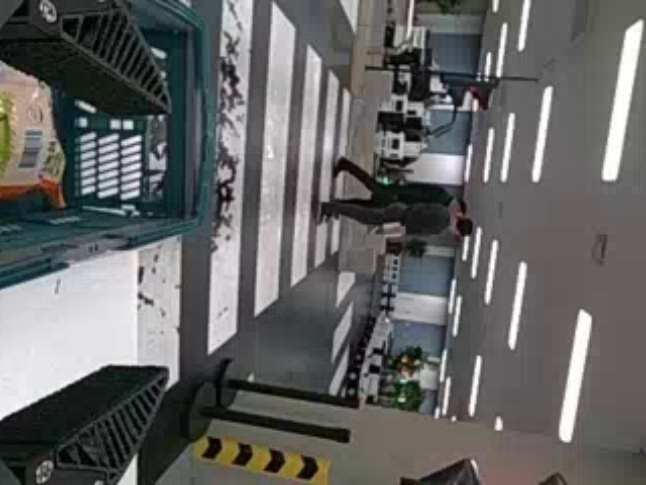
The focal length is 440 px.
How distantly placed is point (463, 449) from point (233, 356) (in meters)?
1.60

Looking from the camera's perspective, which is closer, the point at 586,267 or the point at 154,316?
the point at 154,316

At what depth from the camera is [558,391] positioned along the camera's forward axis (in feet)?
14.10

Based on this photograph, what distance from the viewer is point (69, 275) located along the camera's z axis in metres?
0.49

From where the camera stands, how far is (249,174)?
289.8 centimetres

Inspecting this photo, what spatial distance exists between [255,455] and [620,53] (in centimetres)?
433.2

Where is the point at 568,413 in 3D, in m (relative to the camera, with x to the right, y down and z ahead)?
(2.226, 1.552, 3.897)

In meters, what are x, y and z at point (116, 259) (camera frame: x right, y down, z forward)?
(-0.266, 0.022, 0.569)

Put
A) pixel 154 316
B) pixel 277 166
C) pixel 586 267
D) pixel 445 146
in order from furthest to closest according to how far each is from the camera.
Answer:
pixel 445 146
pixel 586 267
pixel 277 166
pixel 154 316

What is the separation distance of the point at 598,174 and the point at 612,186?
0.39 meters

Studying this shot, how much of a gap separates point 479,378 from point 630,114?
609.9cm

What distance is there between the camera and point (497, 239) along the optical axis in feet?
27.02

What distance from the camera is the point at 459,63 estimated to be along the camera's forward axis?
13.17 meters

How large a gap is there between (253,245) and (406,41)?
20.791 ft

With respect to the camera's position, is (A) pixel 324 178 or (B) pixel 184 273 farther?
(A) pixel 324 178

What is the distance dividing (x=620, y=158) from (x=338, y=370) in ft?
19.06

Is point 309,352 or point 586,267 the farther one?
point 309,352

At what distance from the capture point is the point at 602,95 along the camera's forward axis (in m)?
4.04

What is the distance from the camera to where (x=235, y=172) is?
268.6 centimetres

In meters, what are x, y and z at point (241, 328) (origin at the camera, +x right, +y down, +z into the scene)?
(-0.572, 0.603, 3.092)

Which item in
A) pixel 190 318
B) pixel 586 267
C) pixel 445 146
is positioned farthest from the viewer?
pixel 445 146

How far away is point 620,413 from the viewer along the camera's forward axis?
3.06 meters

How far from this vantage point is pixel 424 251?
13995mm
